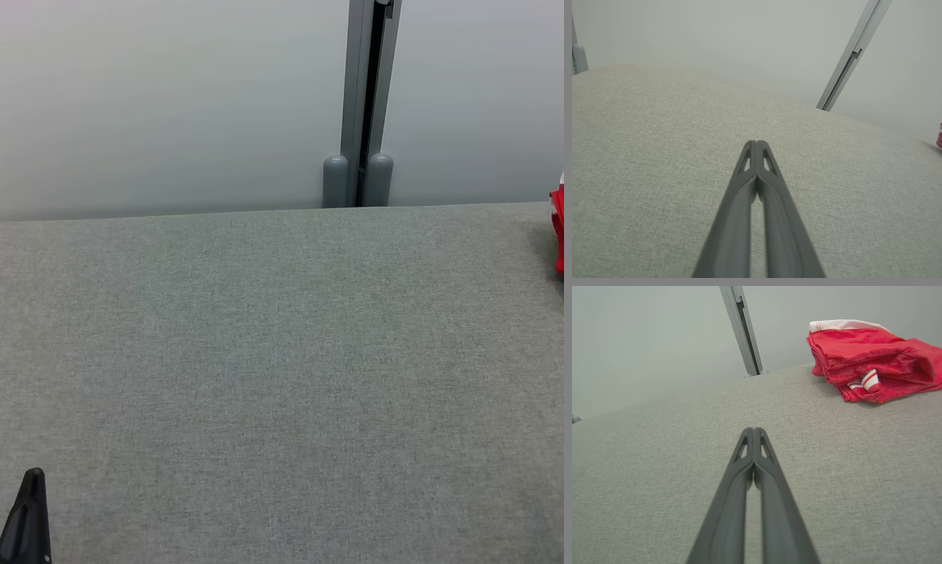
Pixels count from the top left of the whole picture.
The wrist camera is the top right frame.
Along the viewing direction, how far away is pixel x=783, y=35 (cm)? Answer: It's 63 cm away.
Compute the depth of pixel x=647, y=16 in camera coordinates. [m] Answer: About 0.64 m.
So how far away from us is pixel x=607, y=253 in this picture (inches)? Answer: Estimated at 6 in.
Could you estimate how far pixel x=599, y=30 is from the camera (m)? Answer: 0.68 m from the camera.
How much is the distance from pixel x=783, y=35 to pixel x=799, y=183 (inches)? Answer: roughly 22 in
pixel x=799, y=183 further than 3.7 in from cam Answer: yes
